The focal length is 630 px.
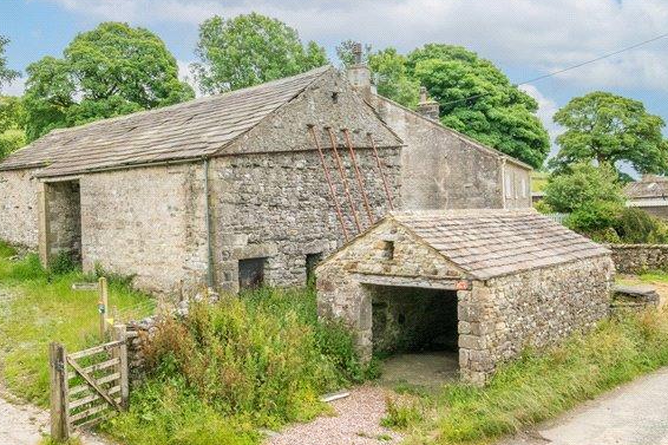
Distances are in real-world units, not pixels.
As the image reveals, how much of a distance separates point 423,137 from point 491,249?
15.8m

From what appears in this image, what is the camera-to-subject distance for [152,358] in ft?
30.8

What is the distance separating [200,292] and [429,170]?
1573 centimetres

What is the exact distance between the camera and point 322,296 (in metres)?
12.2

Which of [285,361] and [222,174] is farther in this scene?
[222,174]

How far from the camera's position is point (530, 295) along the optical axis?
12.0 meters

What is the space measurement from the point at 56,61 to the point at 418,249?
2927 centimetres

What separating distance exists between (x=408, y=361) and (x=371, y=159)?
6.79m

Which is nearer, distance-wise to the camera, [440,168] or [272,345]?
[272,345]

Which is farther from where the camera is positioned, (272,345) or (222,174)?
(222,174)

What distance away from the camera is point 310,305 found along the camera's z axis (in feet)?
43.1

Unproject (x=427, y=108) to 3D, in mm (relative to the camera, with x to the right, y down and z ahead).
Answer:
(4209, -5297, 30108)

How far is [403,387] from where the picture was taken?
1139cm

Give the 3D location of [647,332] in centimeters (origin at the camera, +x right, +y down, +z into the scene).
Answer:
(664, 236, 1477)

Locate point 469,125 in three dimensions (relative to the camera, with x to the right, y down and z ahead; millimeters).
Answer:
(8261, -6072, 41175)

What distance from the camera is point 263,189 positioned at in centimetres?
1493

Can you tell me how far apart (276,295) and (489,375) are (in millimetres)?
4957

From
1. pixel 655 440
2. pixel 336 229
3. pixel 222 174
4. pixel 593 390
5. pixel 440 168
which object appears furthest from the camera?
pixel 440 168

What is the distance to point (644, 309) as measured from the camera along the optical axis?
50.6ft

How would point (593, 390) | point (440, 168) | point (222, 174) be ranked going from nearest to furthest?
point (593, 390), point (222, 174), point (440, 168)

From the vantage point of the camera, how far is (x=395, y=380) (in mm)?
11881

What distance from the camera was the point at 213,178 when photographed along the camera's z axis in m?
13.9

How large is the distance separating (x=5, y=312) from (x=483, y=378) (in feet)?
33.8
